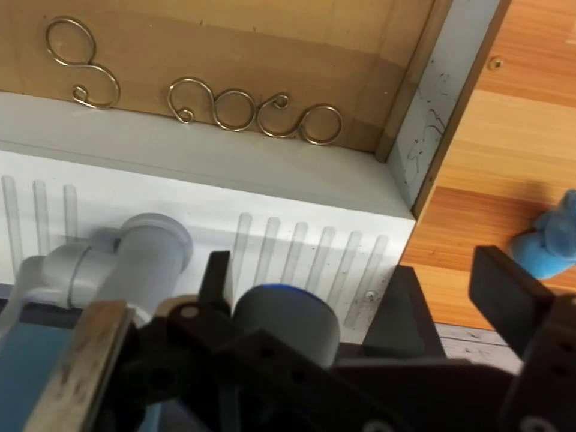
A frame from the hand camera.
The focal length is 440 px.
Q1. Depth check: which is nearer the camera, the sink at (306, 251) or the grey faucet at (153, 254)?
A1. grey faucet

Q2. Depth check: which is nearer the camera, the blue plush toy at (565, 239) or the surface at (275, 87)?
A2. blue plush toy at (565, 239)

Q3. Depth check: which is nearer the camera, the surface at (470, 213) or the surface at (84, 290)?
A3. surface at (84, 290)

